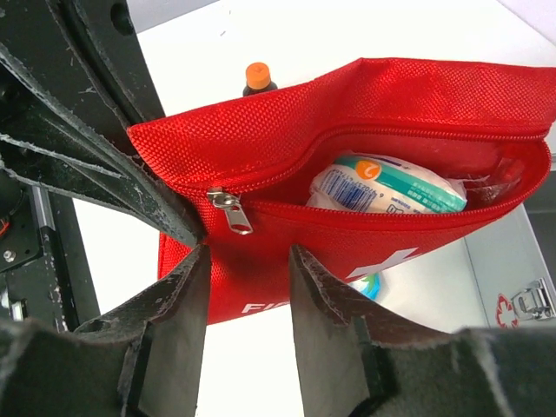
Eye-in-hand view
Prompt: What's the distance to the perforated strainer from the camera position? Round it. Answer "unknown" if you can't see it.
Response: unknown

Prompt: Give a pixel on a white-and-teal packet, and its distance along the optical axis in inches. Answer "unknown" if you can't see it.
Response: (386, 187), 6 in

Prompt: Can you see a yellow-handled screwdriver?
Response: No

